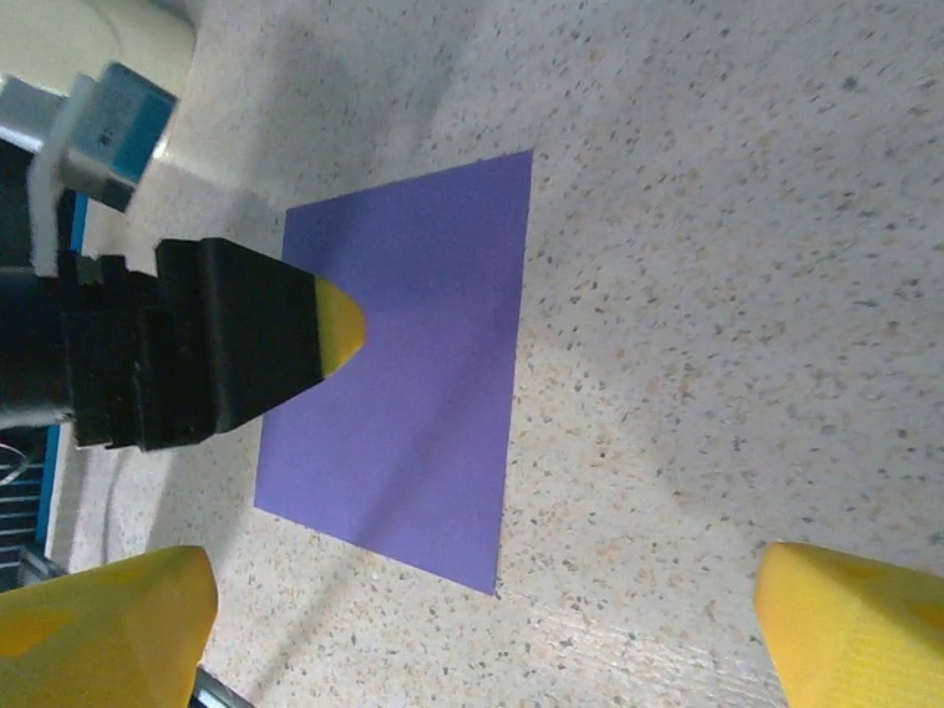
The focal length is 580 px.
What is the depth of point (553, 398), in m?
0.230
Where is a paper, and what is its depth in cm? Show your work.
Location: (385, 457)
Endpoints: (374, 551), (407, 181)
Span in pixels = √((407 - 374)² + (551 - 181)²) = 371 px
Physical span ≈ 18.9 cm
Depth = focal length · physical span / span in pixels = 580 · 18.9 / 371 = 29.5 cm
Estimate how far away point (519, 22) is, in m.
0.262
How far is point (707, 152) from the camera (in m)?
0.201
